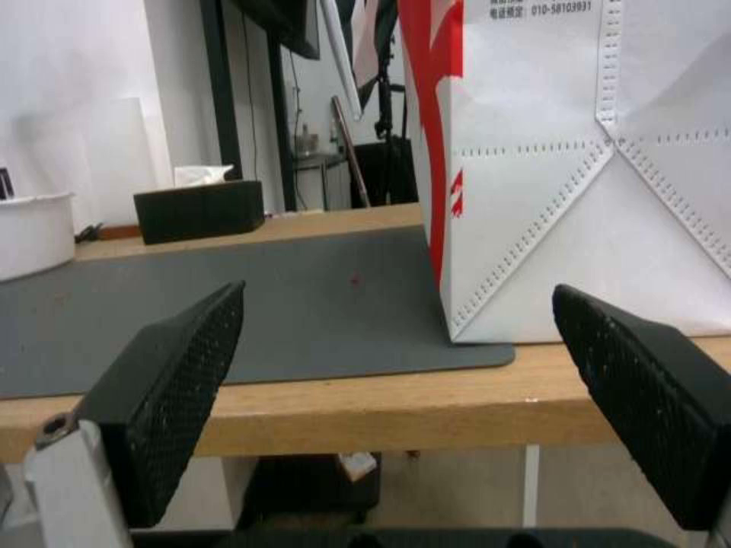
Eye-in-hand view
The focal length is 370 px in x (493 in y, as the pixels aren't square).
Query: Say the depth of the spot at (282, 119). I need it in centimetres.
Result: Around 146.7 centimetres.
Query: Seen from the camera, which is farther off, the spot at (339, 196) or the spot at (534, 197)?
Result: The spot at (339, 196).
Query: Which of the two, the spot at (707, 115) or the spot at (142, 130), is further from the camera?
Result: The spot at (142, 130).
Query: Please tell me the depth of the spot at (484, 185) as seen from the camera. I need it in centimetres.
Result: Around 23.6 centimetres.
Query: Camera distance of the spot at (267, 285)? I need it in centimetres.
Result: Around 42.7 centimetres.
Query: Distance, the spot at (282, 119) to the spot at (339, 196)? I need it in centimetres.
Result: Around 91.7 centimetres.
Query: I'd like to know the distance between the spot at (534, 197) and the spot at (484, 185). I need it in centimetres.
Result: Around 3.3 centimetres.
